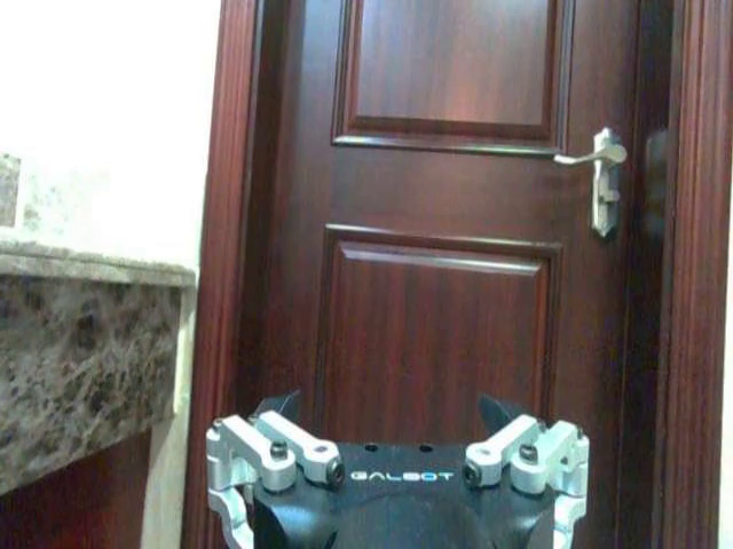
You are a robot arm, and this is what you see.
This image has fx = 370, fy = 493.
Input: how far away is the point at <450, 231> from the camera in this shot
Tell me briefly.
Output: Looks like 69.0 centimeters.
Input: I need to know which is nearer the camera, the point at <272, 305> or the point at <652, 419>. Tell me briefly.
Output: The point at <652, 419>.
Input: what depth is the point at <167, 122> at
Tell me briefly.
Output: Roughly 65.7 centimeters.
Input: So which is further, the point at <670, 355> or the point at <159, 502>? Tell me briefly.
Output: Looks like the point at <159, 502>.
